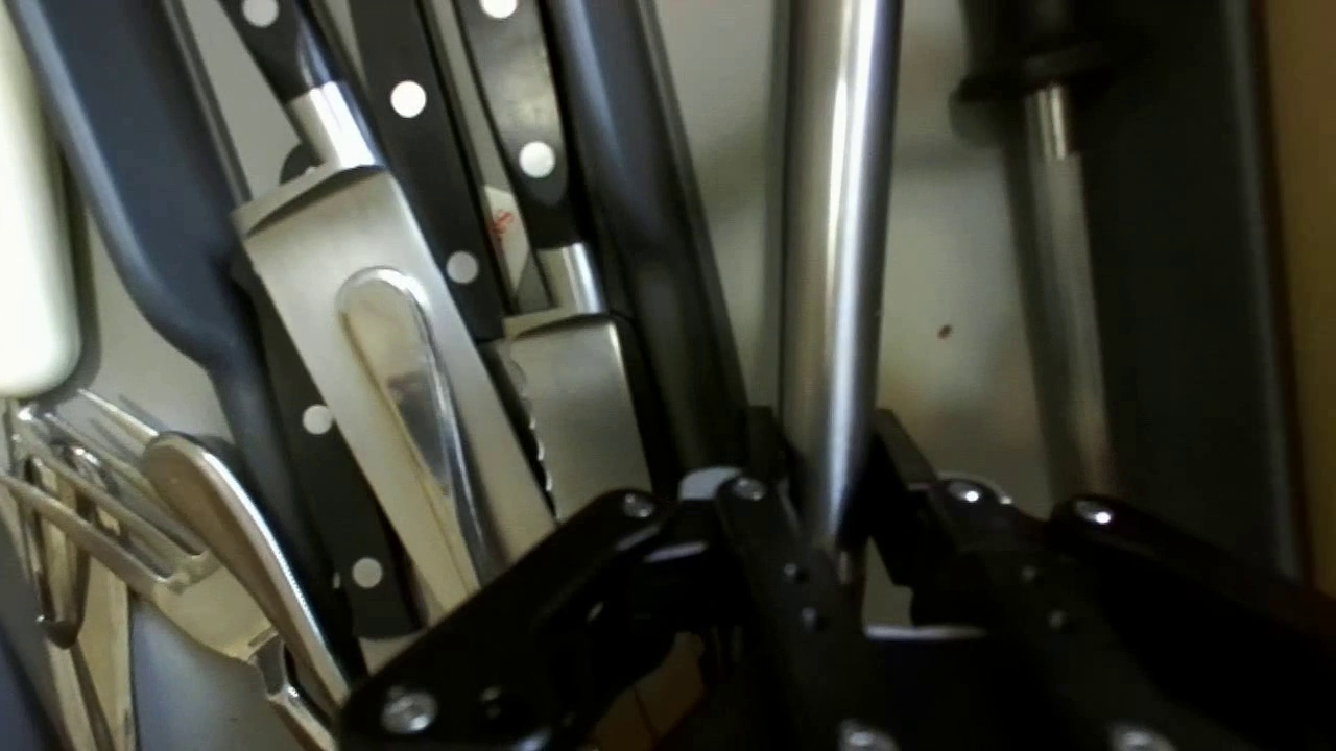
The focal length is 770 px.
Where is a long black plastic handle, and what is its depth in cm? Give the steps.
Position in the image: (503, 40)
Opposite edges: (492, 127), (561, 110)
Apparent size = sqrt((561 - 492)**2 + (127 - 110)**2) = 71 px
Physical size ~ 1.6 cm
Depth = focal length * physical size / apparent size = 770 * 1.6 / 71 = 17.4 cm
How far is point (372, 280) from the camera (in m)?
0.175
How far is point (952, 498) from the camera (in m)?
0.125
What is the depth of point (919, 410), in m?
0.194
